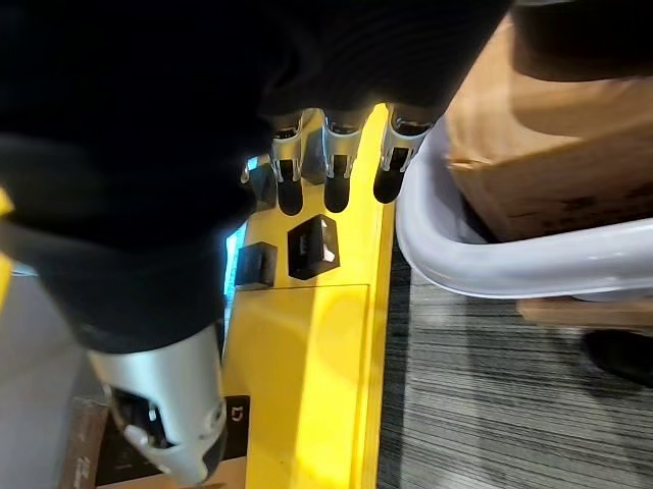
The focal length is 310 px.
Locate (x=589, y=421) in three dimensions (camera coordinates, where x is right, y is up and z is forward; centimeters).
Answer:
(43.2, -26.1, 47.5)

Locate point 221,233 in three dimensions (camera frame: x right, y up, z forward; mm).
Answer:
(-23, 5, 75)

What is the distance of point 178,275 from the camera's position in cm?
7.0

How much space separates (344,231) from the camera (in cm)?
68.2

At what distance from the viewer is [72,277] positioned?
62 millimetres

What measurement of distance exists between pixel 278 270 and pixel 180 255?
0.67m

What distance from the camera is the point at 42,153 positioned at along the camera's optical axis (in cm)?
4.8

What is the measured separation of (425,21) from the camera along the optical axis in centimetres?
5.7

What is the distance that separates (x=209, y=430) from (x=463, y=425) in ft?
2.07

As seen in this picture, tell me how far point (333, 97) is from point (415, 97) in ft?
0.07

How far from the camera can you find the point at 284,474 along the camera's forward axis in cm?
59.8

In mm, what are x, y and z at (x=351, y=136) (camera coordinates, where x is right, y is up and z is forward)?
(16, 54, 139)

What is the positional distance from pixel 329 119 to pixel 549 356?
615 millimetres

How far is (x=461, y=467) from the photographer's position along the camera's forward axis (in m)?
0.57

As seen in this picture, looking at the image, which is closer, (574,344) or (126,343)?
(126,343)

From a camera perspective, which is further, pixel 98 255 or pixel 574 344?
pixel 574 344

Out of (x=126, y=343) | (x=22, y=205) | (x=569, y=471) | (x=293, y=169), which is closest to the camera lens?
(x=22, y=205)

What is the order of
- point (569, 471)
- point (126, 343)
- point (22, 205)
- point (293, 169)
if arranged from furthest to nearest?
point (569, 471) → point (293, 169) → point (126, 343) → point (22, 205)

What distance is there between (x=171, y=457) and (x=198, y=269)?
6.8 cm

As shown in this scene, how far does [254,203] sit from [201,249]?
2.1cm

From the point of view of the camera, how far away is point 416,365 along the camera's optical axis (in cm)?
65.1

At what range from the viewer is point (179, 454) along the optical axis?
0.320 ft

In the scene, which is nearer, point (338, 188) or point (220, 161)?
point (220, 161)
